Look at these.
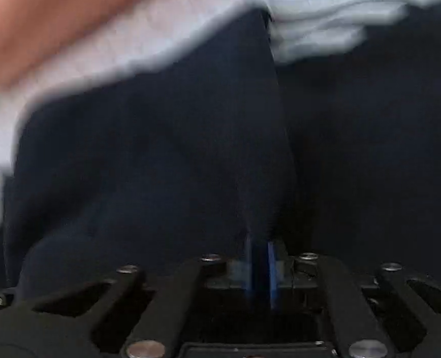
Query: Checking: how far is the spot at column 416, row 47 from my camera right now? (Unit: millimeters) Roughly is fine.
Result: 194
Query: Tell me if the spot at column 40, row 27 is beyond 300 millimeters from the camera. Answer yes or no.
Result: Yes.
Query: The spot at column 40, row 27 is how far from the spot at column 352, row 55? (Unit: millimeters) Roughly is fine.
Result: 548
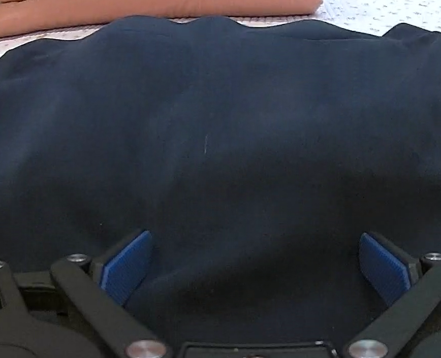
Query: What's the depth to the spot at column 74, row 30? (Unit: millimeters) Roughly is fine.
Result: 574
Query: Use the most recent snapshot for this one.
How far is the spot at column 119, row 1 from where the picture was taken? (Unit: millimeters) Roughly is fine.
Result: 574
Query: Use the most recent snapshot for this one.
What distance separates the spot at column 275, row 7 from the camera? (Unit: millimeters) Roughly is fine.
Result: 544
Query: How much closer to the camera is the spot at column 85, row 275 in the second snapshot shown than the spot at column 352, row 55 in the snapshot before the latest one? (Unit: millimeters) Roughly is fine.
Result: 130
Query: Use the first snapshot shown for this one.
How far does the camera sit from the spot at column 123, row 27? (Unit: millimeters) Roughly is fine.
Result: 483
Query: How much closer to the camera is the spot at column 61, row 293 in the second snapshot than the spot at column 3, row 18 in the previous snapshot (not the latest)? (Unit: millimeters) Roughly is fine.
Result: 440
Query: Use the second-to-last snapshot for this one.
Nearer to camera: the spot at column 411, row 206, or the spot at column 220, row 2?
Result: spot at column 411, row 206
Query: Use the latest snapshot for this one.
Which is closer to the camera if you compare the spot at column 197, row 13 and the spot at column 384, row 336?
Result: spot at column 384, row 336
